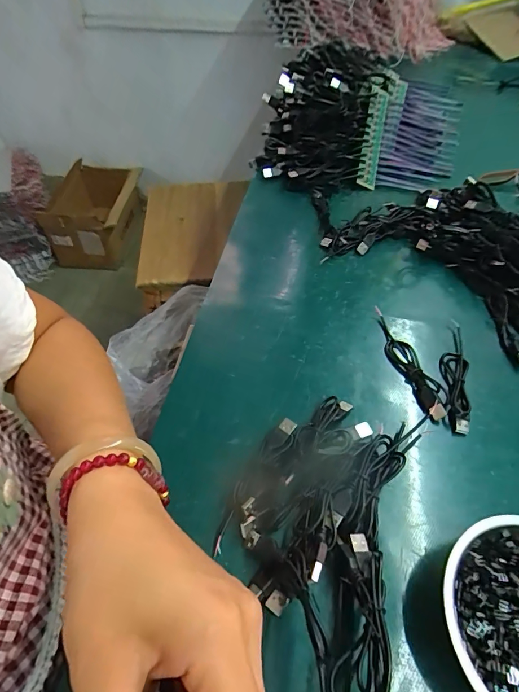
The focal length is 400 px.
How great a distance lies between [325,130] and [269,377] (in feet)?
1.29

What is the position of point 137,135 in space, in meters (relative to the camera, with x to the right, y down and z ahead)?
(-0.442, -0.764, 1.436)

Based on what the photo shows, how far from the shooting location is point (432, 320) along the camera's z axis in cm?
44.5

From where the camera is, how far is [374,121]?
597 mm

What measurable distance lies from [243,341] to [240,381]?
0.05 metres

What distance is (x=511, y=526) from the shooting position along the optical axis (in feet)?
0.92

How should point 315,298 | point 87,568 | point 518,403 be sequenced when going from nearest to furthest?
point 87,568 < point 518,403 < point 315,298

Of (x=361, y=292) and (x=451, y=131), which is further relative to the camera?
(x=451, y=131)

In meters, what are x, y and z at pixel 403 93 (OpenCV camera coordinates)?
(0.231, -0.404, 0.633)

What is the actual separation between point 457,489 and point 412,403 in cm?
8.4

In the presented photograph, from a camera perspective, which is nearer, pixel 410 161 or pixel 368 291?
pixel 368 291

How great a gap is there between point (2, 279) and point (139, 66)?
1275 mm

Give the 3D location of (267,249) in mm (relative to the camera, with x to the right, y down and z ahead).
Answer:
(10, -123, 506)

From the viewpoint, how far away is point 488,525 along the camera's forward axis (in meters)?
0.28

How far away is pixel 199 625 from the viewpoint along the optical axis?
0.14 m

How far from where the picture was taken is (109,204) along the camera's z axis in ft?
5.45

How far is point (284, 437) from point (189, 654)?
8.42 inches

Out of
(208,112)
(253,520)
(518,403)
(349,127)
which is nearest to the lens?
(253,520)

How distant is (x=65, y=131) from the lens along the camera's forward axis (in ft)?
4.93

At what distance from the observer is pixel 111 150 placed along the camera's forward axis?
151.2 centimetres

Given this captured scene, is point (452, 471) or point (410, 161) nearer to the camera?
point (452, 471)

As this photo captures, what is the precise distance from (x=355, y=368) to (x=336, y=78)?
1.502 feet

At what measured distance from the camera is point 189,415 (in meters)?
0.37
